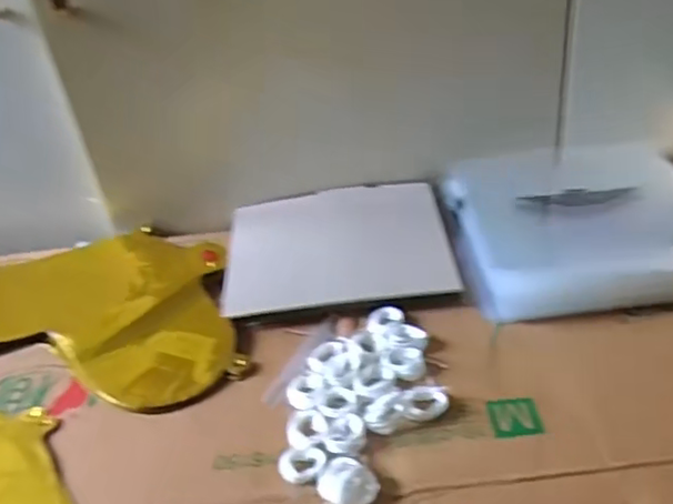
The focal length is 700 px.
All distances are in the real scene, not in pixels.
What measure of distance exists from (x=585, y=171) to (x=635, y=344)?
0.773 feet

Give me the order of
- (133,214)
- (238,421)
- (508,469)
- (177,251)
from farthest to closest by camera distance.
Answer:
(133,214) > (177,251) > (238,421) > (508,469)

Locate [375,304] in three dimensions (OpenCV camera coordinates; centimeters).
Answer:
(3.3, 4.4, 57.8)

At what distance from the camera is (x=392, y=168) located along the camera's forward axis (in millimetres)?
761

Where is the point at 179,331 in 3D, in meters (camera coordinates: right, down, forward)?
(-0.129, 0.065, 0.572)

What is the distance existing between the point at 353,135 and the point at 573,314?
1.028 feet

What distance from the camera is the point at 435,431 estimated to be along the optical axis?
0.47 metres

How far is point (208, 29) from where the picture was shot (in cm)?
67.5

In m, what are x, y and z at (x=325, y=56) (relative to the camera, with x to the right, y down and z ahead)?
(-0.011, -0.207, 0.737)

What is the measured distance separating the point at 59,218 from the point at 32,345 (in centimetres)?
107.9

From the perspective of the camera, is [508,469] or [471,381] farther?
[471,381]

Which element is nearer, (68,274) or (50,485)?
(50,485)

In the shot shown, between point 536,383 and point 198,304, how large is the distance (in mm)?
286

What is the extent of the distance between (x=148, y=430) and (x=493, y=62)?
548 millimetres

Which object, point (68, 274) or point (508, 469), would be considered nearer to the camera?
point (508, 469)

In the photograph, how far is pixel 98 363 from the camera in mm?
558

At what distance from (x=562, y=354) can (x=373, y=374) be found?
0.14 m

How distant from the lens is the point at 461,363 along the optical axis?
20.30 inches

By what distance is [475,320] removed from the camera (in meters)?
0.55

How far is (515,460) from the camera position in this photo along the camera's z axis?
0.44 metres

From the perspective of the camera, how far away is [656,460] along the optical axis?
434 mm

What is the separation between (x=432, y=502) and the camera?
1.389ft

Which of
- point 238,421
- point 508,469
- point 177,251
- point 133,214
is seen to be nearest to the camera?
point 508,469
